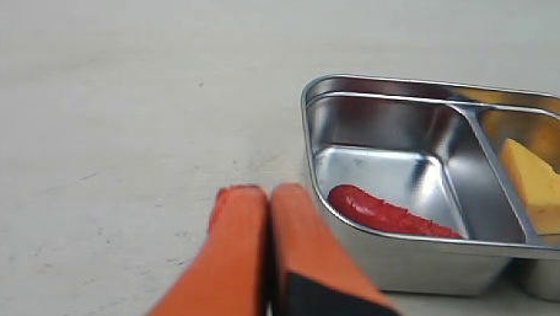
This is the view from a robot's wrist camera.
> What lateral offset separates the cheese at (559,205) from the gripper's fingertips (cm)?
Right by 19.7 cm
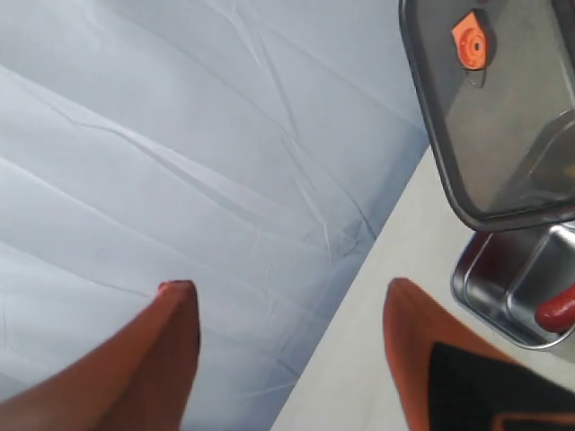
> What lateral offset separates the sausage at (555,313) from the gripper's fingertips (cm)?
Right by 22.1 cm
